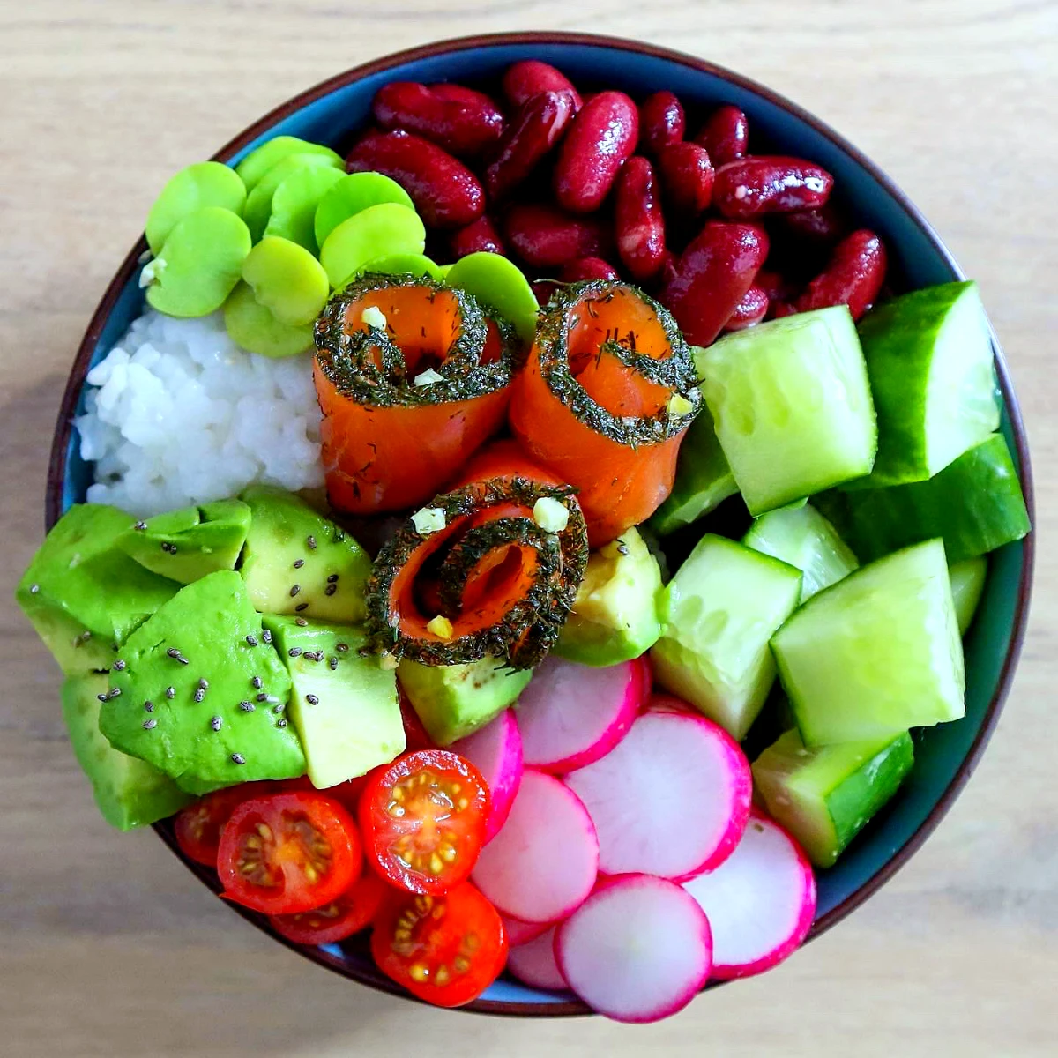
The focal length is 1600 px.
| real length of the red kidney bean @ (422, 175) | 2 cm |
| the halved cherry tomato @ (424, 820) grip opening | 2 cm |
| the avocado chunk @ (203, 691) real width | 3 cm |
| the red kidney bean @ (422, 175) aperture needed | 1 cm |
